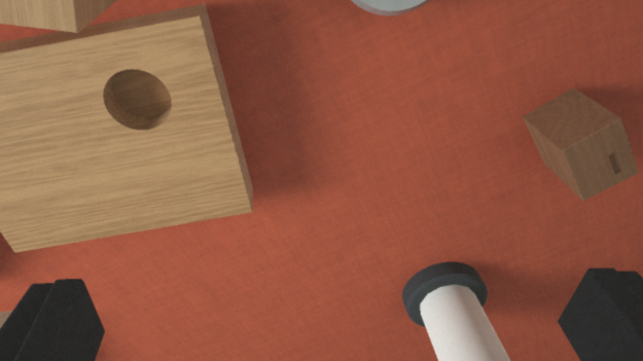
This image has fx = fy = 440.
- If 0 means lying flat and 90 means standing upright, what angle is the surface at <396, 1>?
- ~0°
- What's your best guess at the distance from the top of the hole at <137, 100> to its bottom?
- ~2 centimeters
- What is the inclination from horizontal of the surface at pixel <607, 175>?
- ~1°
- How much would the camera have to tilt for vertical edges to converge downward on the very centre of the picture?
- ~36°
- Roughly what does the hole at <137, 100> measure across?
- ~5 centimeters
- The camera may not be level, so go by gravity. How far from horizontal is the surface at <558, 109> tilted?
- ~90°
